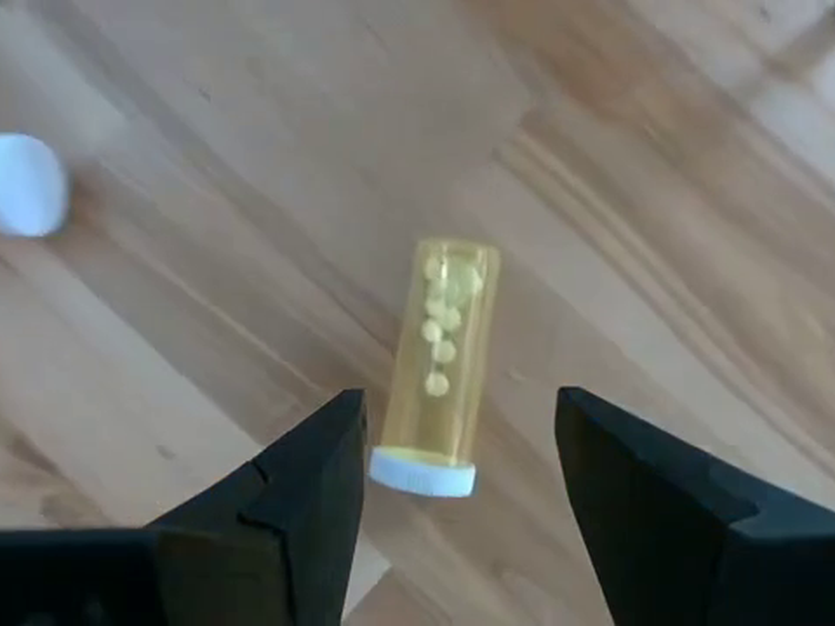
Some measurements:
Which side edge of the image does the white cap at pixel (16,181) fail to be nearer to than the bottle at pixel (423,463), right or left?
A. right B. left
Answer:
A
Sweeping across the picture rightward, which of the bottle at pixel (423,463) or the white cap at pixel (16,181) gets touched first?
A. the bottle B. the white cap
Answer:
B
